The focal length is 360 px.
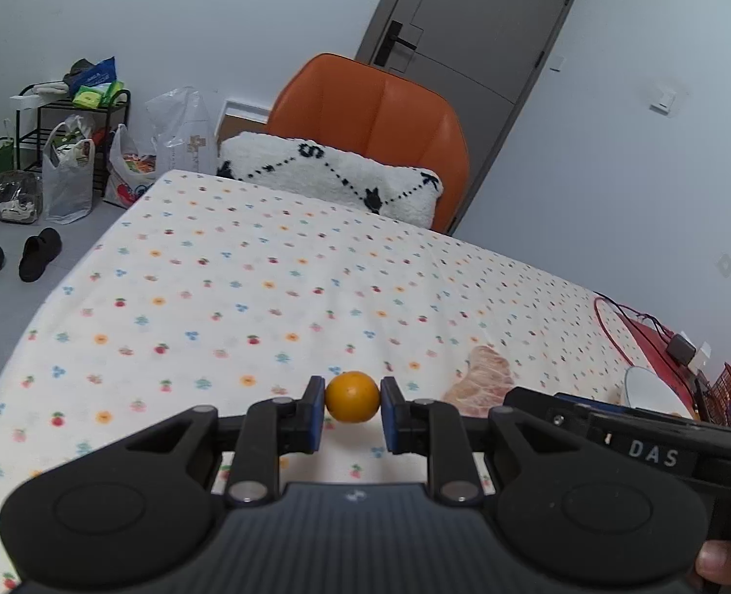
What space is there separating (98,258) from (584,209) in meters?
1.449

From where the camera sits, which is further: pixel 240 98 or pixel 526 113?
pixel 526 113

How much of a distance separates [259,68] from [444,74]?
868 millimetres

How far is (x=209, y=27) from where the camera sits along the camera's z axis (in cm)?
117.1

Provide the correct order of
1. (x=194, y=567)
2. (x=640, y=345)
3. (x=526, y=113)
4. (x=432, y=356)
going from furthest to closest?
(x=526, y=113), (x=640, y=345), (x=432, y=356), (x=194, y=567)

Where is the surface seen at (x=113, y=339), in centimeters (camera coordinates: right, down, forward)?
(-14.0, 2.4, 16.5)

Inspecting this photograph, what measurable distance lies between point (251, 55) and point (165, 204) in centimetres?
147.5

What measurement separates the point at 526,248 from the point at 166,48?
189.0 cm

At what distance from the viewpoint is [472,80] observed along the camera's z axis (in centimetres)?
149.9

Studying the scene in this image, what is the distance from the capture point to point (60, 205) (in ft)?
3.578

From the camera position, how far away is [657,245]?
33.73 inches

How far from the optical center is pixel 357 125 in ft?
2.468

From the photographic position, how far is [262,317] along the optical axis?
0.746ft

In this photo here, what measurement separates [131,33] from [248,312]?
181.5 centimetres

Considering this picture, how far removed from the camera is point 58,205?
1.086m

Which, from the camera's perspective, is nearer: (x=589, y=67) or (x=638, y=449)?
(x=638, y=449)

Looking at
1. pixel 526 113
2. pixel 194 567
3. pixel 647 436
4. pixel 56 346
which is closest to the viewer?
pixel 194 567

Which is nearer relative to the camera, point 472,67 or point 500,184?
point 472,67

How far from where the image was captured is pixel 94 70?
1046mm

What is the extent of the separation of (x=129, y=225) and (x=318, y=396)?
221 mm

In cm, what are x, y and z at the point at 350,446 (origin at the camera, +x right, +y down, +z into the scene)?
(-0.8, 7.9, 17.9)

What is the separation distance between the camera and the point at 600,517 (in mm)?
44

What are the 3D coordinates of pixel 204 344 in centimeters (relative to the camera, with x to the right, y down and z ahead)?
(-9.2, 2.7, 19.2)
